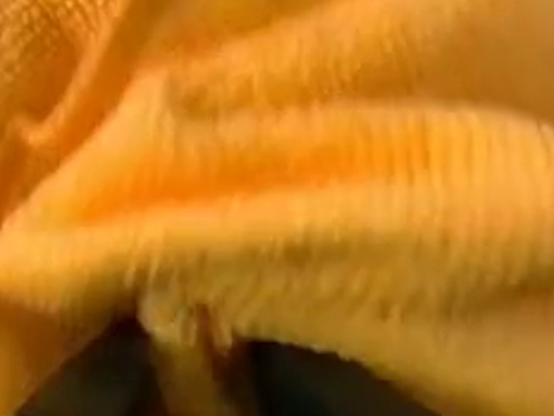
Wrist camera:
Input: ok so point <220, 8> and point <239, 331>, which one is further away from the camera in this shot
Output: Point <220, 8>.
Input: Let me know the depth of the orange towel @ <328, 170>. No need to be exact.
Output: 95 millimetres.
Input: Give the depth of point <452, 390> relative to the camera. No need to be exact.
Output: 94 millimetres.
Input: please estimate depth for point <161, 182>
No need to be exact.
Output: 94 millimetres.
Input: is point <476, 266> closer than 50 millimetres to the camera
(Y/N)
Output: N.
Input: I want to know how far point <347, 302> is from the camera. No need to be exact.
Output: 92 millimetres.
